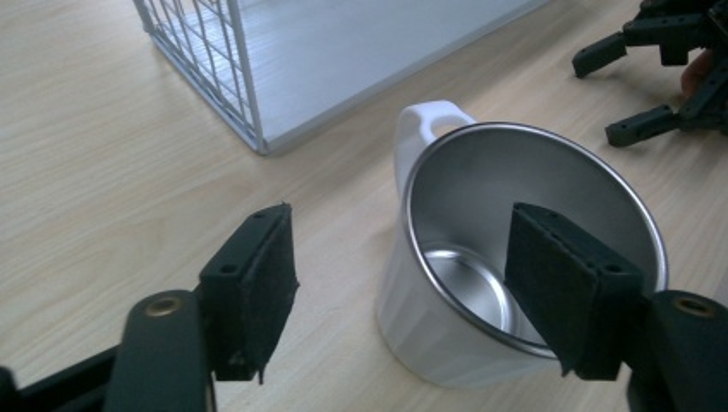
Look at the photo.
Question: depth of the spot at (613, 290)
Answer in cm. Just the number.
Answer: 6.8

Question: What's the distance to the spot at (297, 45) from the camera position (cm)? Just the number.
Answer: 29.4

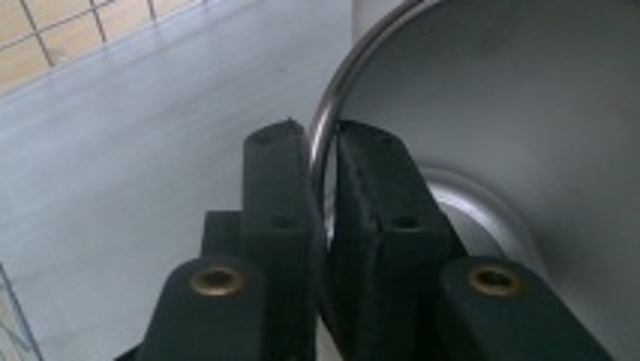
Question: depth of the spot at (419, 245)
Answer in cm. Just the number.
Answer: 8.1

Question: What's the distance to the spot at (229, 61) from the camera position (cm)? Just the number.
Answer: 27.8

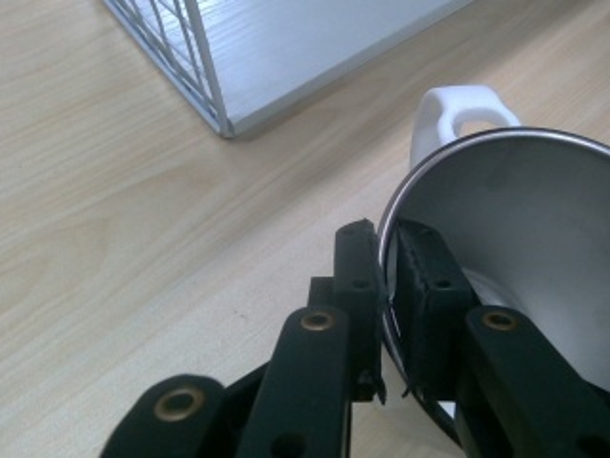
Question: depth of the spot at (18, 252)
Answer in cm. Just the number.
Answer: 20.2

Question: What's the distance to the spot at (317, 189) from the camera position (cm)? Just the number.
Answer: 21.7

